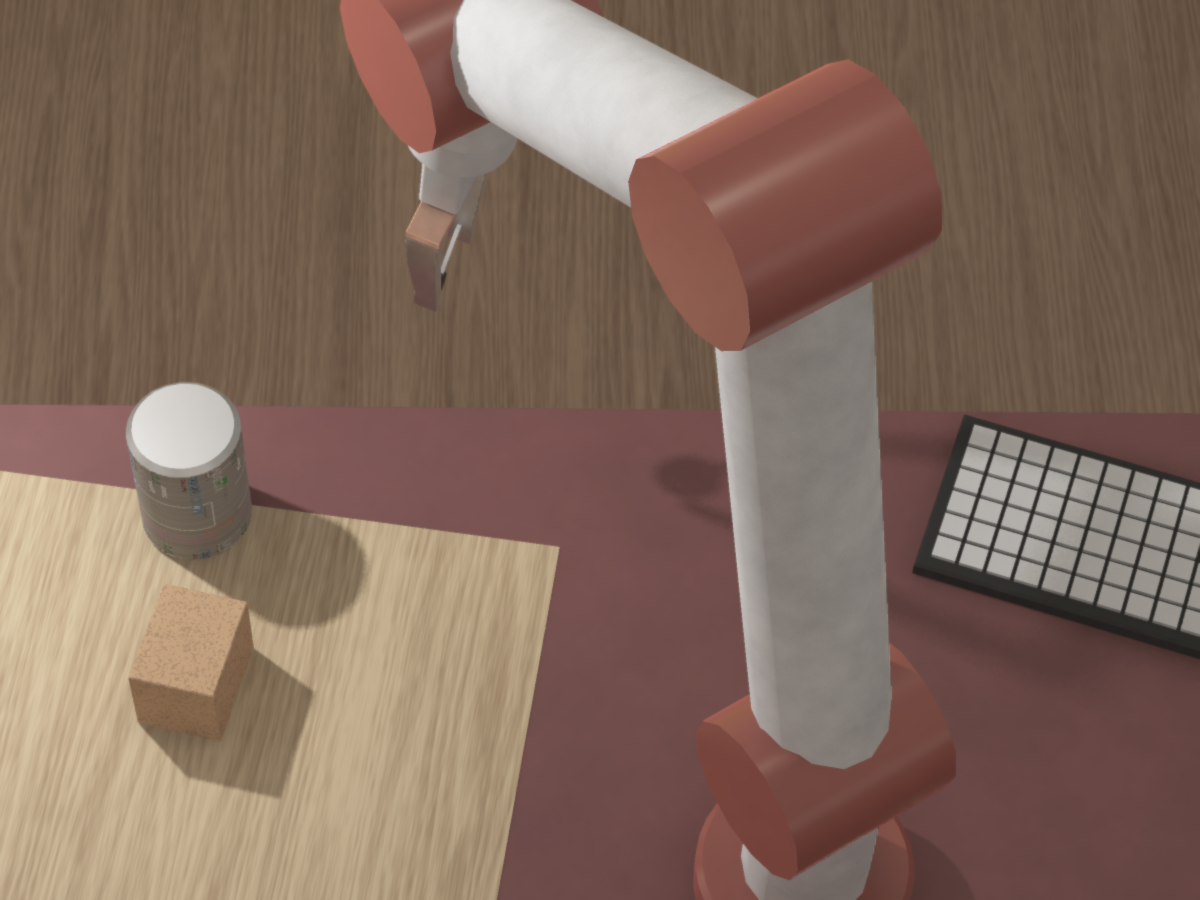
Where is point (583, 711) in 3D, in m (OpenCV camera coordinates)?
(-0.011, 0.171, 1.999)

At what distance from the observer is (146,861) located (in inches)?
76.07

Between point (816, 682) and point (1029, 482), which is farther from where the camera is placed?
point (1029, 482)

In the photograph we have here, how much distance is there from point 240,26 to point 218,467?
1.448m

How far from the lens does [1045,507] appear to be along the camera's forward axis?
2075 mm

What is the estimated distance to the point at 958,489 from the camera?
6.834 feet

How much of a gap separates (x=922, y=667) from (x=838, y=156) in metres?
0.657

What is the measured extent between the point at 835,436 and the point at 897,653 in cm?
25.8

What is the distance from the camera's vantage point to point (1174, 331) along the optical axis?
10.297 ft

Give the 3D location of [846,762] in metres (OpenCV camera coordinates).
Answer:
(0.139, 0.176, 1.730)

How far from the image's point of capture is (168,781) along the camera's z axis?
6.442 ft

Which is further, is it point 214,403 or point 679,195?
point 214,403

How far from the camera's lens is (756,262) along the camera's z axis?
1.423 metres

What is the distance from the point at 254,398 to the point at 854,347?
1.622m

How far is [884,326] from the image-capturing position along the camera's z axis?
10.279ft

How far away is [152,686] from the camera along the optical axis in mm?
1937

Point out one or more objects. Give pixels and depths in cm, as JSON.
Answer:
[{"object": "can", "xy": [189, 470], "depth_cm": 196.5}]

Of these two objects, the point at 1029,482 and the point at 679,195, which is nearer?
the point at 679,195
